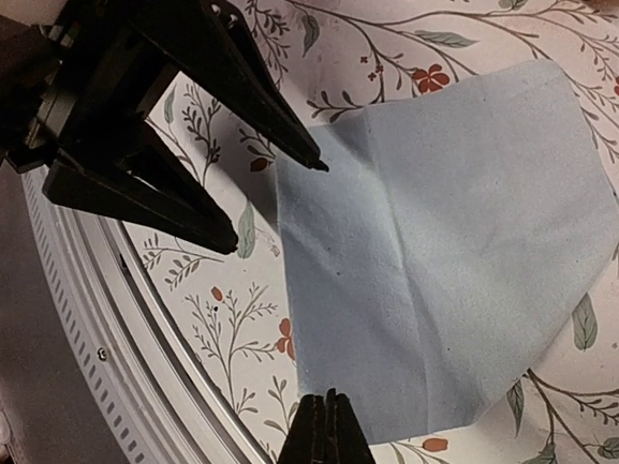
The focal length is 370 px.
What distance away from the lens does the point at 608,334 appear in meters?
0.102

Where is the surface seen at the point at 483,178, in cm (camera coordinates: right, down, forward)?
(6.7, -2.0, 12.9)

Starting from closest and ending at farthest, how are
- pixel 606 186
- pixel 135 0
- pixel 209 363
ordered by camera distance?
pixel 135 0
pixel 606 186
pixel 209 363

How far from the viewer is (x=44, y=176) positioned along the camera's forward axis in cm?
30.6

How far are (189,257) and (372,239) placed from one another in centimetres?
10.6

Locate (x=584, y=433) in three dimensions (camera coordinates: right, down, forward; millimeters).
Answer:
(107, 81, 101)

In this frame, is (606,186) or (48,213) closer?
(606,186)

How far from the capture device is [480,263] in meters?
0.127

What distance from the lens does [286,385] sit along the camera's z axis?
0.163 meters

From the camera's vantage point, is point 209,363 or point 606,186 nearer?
point 606,186

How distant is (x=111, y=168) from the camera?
118 millimetres

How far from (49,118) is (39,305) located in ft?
0.956

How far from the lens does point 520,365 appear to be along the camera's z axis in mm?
117

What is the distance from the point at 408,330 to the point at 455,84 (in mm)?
103

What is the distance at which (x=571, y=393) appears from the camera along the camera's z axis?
0.106m

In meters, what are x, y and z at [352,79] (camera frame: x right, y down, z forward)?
(0.020, -0.070, 0.159)

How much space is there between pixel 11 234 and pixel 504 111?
507 mm

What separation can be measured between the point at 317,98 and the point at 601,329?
15.9 cm

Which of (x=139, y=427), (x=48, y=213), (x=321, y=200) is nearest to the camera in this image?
(x=321, y=200)

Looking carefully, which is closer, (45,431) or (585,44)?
(585,44)

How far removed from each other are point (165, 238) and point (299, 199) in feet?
0.308

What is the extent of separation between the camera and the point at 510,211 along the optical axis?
12.4 cm

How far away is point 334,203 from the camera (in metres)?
0.156
